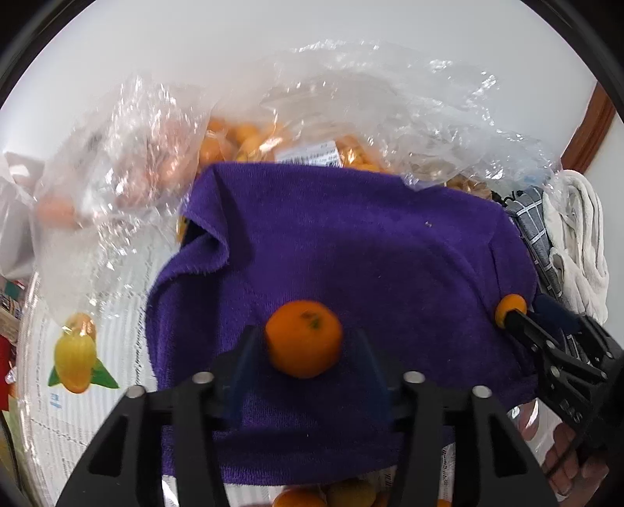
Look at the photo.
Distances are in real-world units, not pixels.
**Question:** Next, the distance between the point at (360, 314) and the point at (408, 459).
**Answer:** 5 inches

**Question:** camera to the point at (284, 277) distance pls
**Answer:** 6 inches

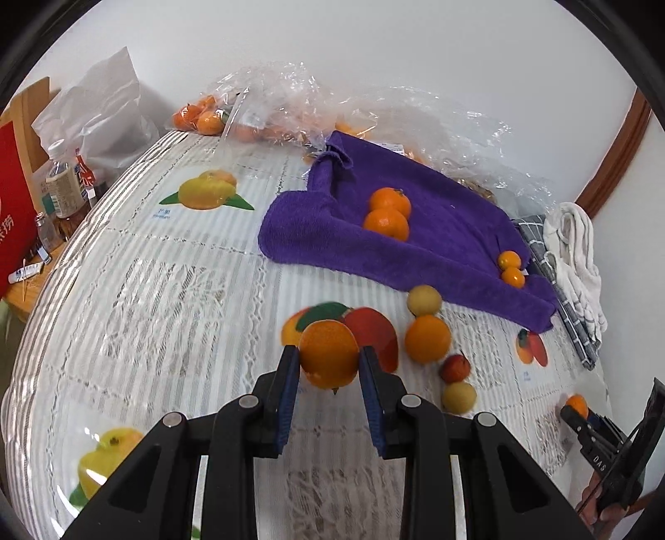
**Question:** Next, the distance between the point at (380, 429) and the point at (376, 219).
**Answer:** 7 inches

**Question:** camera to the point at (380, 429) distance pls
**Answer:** 3 inches

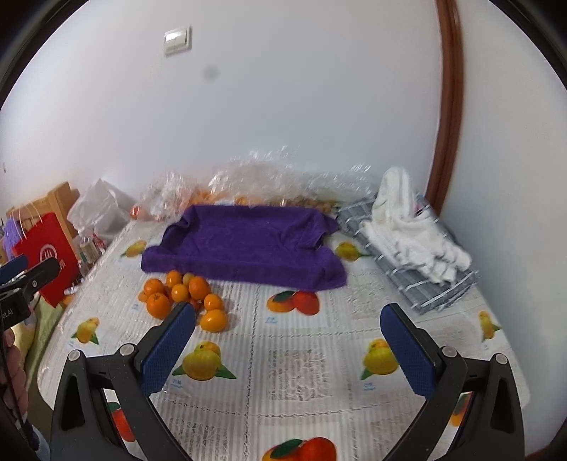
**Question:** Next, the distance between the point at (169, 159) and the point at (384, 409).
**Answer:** 31 inches

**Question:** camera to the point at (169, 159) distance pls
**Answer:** 23 inches

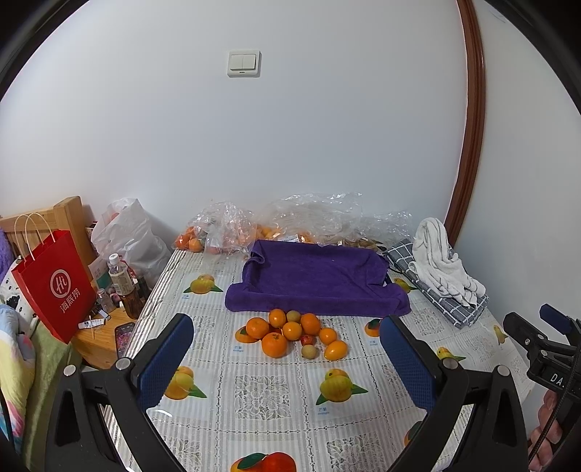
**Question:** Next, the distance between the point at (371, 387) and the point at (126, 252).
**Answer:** 26 inches

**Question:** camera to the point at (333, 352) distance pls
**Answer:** 13 inches

